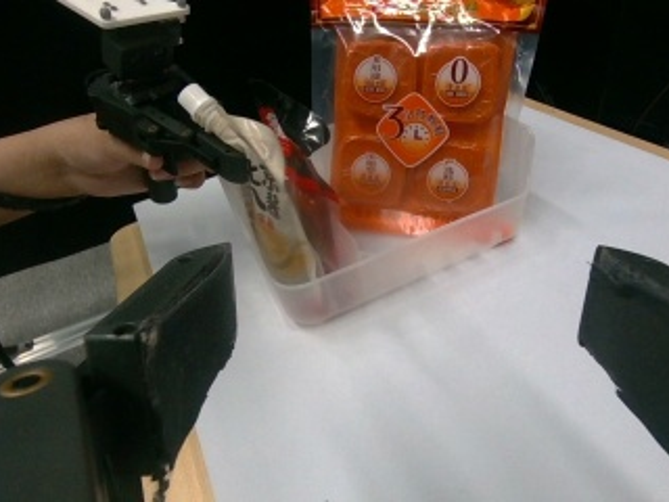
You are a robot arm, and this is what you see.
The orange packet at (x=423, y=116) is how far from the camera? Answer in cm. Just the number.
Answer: 37.2
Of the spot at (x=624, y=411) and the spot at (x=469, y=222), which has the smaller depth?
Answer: spot at (x=624, y=411)
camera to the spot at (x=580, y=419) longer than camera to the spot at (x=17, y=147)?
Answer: no
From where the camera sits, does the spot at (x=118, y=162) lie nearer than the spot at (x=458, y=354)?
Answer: no
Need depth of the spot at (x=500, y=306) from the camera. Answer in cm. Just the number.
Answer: 33.2
